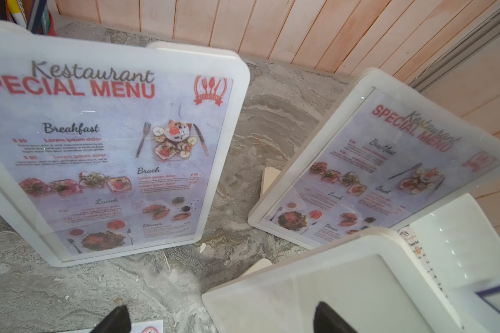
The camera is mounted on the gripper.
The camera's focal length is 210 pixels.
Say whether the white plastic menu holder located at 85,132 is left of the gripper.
Yes.

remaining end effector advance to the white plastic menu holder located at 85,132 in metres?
0.065 m.

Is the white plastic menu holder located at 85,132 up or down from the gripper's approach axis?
Up.

